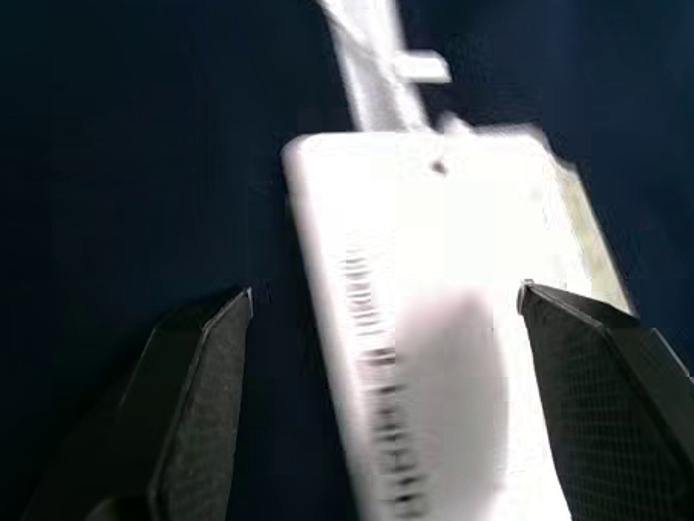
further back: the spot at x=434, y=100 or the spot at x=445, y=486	the spot at x=434, y=100
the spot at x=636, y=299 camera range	14cm
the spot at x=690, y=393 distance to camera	7cm
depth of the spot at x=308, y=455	10cm
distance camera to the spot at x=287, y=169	12cm
